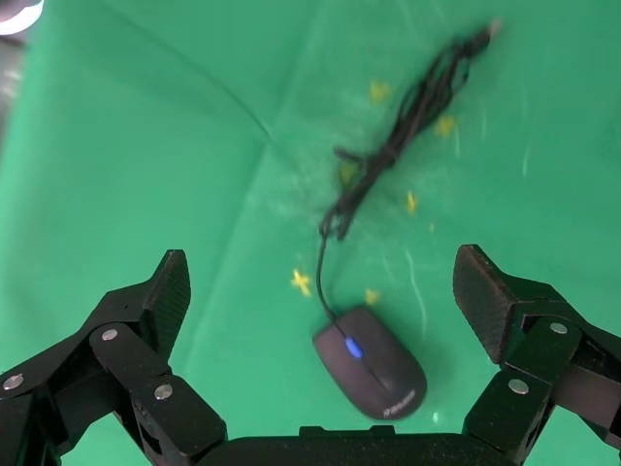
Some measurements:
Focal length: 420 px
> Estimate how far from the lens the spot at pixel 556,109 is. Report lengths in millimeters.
300
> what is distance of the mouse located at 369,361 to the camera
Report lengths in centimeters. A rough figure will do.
32
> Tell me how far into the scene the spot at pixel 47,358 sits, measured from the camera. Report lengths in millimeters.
92
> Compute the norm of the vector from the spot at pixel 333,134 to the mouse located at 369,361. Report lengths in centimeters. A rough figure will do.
17
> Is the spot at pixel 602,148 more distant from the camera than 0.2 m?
yes
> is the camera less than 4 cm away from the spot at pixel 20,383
no
